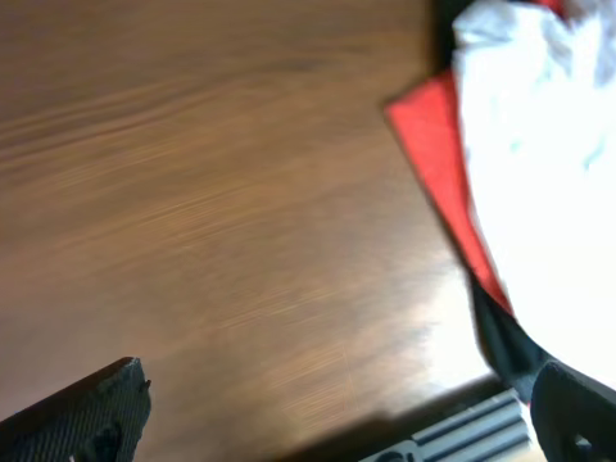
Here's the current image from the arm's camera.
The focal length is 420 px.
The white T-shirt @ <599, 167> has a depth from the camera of 33.5 cm.
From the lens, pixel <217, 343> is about 35.2 cm away.
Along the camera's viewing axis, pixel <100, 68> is 32.7 cm out.
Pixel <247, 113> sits 33.8 cm from the camera.
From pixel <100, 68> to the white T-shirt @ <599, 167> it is 41.2 cm.
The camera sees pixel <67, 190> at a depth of 33.2 cm.
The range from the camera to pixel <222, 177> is 34.1 cm.
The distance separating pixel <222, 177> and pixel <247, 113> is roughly 5.5 cm.
